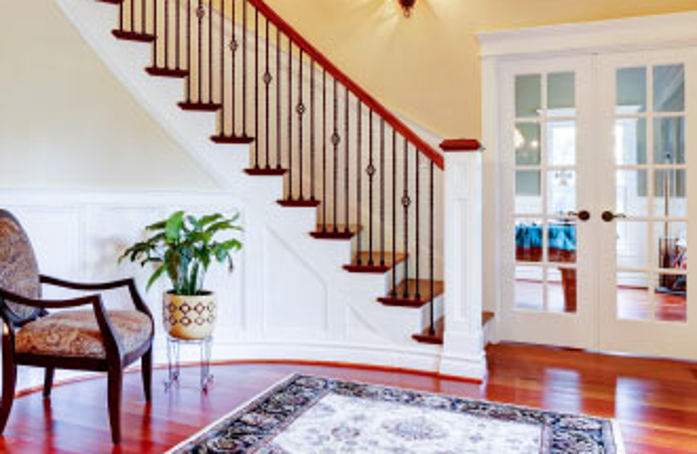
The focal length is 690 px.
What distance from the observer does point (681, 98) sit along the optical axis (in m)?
4.92

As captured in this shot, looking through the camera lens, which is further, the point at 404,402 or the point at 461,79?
the point at 461,79

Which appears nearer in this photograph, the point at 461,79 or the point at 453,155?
the point at 453,155

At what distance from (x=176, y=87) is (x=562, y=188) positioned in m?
2.77

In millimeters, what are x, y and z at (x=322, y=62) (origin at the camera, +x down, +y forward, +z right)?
(-1079, 4492, -190)

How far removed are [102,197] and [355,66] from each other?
7.91ft

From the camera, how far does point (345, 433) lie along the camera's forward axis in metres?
3.15

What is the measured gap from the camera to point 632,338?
16.7 ft

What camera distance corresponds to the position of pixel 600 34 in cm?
492

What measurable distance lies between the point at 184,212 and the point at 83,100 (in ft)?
3.07

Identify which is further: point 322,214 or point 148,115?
point 322,214

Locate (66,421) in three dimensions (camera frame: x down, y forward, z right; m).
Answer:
(0.92, 3.10, -1.33)

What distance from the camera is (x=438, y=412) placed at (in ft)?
11.6

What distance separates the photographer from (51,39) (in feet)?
11.6

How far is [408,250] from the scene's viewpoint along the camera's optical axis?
17.2 ft

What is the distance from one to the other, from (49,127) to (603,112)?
12.0 ft

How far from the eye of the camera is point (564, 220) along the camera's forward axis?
5176 mm

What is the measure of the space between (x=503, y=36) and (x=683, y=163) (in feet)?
4.59

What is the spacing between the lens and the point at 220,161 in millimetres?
4323

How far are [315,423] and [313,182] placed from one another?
7.92 feet

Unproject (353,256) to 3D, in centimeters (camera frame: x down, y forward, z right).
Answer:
(19, 462, 1)
